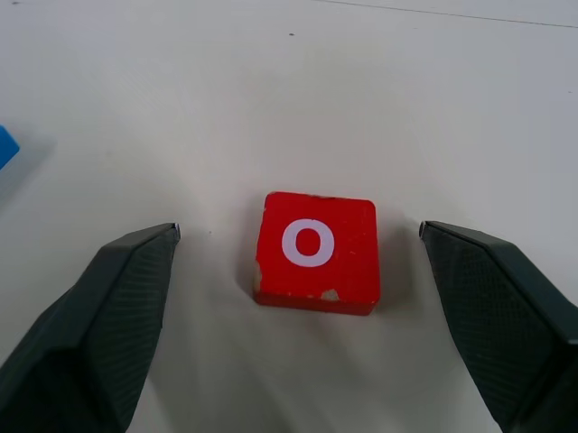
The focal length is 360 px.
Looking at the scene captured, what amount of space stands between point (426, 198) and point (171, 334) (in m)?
0.087

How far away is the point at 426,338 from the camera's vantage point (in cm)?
9.5

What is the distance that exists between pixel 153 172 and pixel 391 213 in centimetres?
7.9

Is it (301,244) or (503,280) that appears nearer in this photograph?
(503,280)

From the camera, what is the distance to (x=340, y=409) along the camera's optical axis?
86mm

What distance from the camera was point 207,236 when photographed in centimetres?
10.8

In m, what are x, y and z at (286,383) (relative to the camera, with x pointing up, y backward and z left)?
(-0.042, -0.089, -0.001)

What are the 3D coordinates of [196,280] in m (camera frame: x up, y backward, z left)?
(-0.018, -0.101, 0.025)

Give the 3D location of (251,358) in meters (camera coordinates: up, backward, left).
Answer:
(-0.037, -0.092, 0.008)

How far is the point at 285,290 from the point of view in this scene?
0.089 metres

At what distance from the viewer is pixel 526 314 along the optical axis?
0.060m

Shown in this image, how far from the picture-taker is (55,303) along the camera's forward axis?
6.3 cm

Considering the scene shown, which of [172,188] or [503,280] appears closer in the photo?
[503,280]

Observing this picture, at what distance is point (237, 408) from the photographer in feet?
0.280

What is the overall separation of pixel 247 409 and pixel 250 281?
33 millimetres

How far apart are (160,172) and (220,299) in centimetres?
4.8

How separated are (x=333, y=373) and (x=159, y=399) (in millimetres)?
43

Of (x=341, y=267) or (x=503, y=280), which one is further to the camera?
(x=341, y=267)

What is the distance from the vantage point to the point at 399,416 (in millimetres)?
85

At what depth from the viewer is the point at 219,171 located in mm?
120
